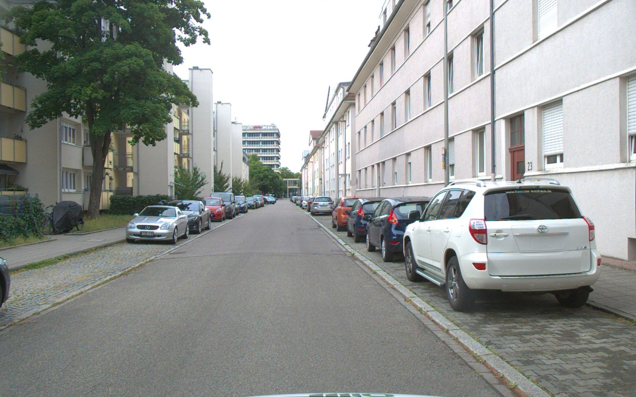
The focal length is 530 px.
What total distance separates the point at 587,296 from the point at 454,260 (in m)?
1.77

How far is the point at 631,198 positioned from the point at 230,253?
9.78 metres

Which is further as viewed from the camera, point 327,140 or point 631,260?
point 327,140

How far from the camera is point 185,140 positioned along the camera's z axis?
69.4m

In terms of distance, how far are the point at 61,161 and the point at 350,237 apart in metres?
19.7

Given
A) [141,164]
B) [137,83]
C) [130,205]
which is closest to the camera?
[137,83]

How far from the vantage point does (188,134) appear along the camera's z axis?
220ft

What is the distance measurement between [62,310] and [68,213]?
14.3 meters

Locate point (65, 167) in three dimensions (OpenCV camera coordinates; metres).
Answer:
(-14.81, -1.54, 30.77)

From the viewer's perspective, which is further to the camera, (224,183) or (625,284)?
(224,183)

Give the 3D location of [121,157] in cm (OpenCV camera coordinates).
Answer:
(-1657, -295, 4388)

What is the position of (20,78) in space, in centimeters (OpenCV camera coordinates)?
(-1722, -632, 3040)

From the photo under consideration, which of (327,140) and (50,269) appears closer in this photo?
(50,269)

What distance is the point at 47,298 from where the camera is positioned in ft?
29.1

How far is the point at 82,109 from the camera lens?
29.7 metres

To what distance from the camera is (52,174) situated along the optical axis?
3041cm

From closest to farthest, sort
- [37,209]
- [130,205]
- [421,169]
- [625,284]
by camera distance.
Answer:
[625,284] → [37,209] → [421,169] → [130,205]

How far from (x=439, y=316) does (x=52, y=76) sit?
2504cm

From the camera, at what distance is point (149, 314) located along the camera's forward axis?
7.26 metres

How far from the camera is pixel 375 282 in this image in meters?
9.76

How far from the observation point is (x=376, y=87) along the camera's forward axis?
117ft

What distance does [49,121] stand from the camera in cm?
3049

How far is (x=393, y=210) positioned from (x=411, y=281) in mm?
3110
